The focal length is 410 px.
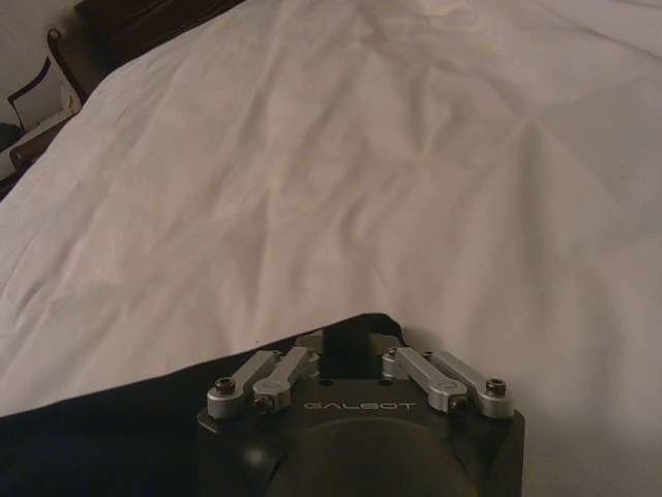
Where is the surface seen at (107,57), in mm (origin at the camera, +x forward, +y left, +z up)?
(2826, 1549, 1376)

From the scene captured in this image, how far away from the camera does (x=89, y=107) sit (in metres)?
1.209

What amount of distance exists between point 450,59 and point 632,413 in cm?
41.0

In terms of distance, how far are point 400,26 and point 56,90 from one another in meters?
3.485

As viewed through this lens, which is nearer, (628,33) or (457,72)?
(628,33)

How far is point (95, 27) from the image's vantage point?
8.312 ft

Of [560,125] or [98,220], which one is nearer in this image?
[560,125]

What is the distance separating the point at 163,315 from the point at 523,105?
36.3cm

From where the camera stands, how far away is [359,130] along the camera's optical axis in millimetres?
422

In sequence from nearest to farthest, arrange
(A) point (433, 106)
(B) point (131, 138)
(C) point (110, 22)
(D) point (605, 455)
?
(D) point (605, 455)
(A) point (433, 106)
(B) point (131, 138)
(C) point (110, 22)

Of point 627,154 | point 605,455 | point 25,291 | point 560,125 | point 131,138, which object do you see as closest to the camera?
point 605,455

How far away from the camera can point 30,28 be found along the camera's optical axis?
9.531 ft

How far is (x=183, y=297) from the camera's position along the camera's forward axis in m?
0.363

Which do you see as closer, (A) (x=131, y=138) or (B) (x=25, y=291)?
(B) (x=25, y=291)

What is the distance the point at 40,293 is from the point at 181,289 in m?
0.255

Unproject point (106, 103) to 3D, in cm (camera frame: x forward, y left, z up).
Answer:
(109.8, 60.4, 40.9)

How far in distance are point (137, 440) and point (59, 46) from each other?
2.943 m

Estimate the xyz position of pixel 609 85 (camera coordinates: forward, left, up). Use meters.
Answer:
(0.297, -0.209, 0.124)

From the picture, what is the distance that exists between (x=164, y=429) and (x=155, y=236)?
0.281 metres

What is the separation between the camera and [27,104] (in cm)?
316.4

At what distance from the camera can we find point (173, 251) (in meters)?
0.438

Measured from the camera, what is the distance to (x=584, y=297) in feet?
0.676

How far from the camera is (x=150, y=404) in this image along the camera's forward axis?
257 millimetres
